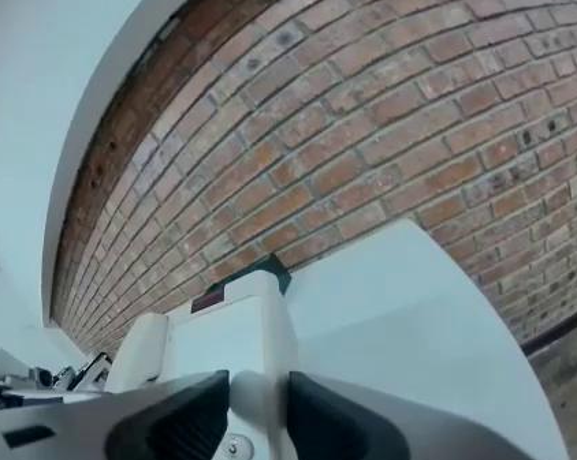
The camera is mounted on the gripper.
(1) Depth check: which is nearer the camera, point <115, 344> or point <384, 212>? Return JSON.
Solution: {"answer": "point <384, 212>"}
(2) What's the camera's distance to the point near <234, 333>, in cm? Return JSON.
Solution: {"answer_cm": 10.9}
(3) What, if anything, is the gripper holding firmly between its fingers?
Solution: Nothing appears to be firmly held.
(4) Report the depth value at point <122, 216>. Answer in cm. Return JSON.
Solution: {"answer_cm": 59.7}
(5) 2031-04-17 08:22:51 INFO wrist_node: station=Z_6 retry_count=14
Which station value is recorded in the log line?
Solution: Z_6
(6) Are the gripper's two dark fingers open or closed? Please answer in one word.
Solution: Open
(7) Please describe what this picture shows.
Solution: The picture shows a wide-angle, tilted view of a white device with a dark display strip standing on a white surface before a brick wall, with dark gripper fingers in the foreground.
